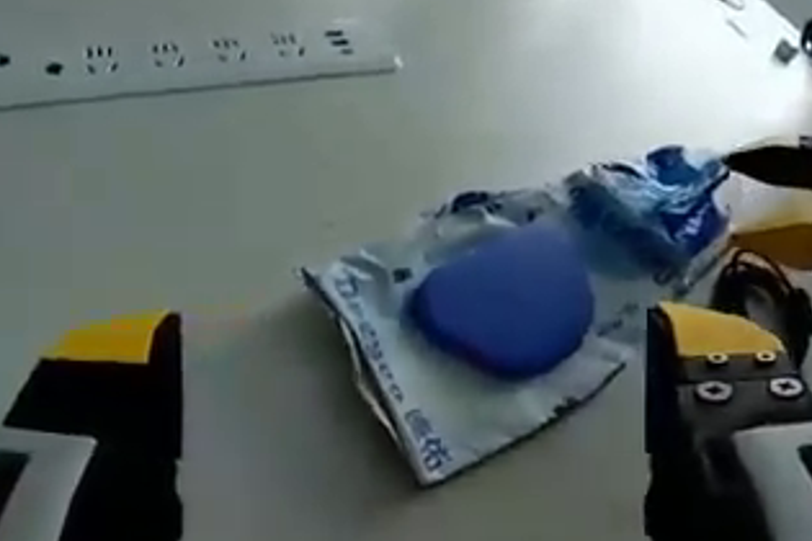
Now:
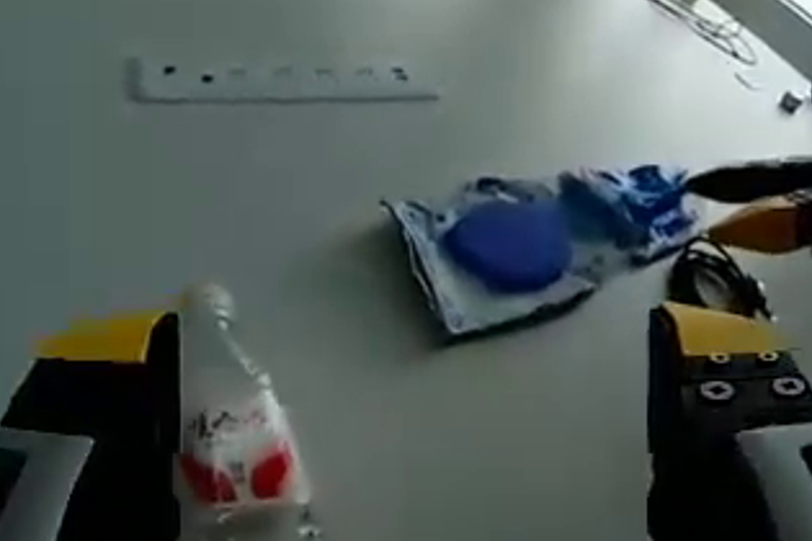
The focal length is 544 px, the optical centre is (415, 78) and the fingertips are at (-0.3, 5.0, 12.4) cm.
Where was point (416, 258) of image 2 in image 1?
[362, 364]
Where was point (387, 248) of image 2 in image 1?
[324, 337]
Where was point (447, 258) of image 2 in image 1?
[414, 341]
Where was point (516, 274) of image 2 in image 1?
[520, 355]
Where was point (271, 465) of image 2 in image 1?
out of view
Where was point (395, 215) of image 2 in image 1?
[324, 292]
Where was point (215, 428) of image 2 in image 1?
out of view
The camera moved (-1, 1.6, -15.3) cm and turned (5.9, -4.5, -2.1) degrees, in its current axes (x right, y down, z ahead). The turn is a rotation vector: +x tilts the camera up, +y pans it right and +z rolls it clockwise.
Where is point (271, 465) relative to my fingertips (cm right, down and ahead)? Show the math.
In image 1: out of view, so can't triangulate
Depth by eye ~ 16.7 cm
Right of the camera ~ -5.6 cm
Down from the camera ~ 15.1 cm
Offset = (right, down, depth) - fingertips = (-5.6, 15.1, 16.7) - (-0.3, 5.0, 12.4) = (-5.3, 10.1, 4.3) cm
If I closed now, would that point be between the fingertips? no
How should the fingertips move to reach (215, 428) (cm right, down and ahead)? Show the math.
In image 1: out of view, so can't triangulate
Depth by eye ~ 17.1 cm
Right of the camera ~ -7.9 cm
Down from the camera ~ 13.9 cm
Offset = (right, down, depth) - fingertips = (-7.9, 13.9, 17.1) - (-0.3, 5.0, 12.4) = (-7.6, 8.9, 4.7) cm
If I closed now, would that point be between the fingertips? no
